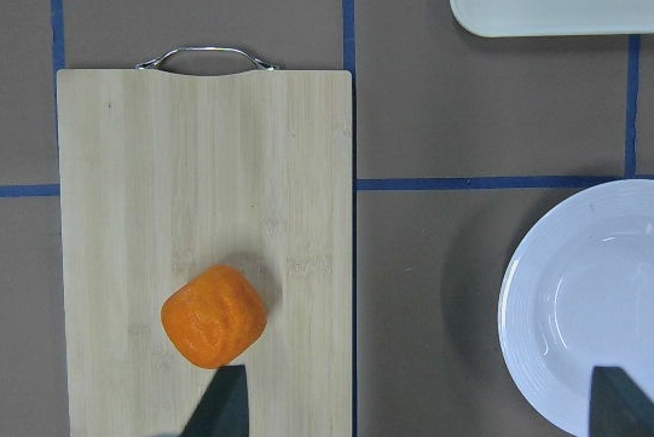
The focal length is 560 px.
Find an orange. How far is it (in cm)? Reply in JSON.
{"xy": [213, 317], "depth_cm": 42.4}
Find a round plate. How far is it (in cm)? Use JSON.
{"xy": [626, 308], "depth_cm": 48.6}
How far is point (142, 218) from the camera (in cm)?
47.0
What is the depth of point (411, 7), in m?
0.467
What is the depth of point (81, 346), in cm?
47.8
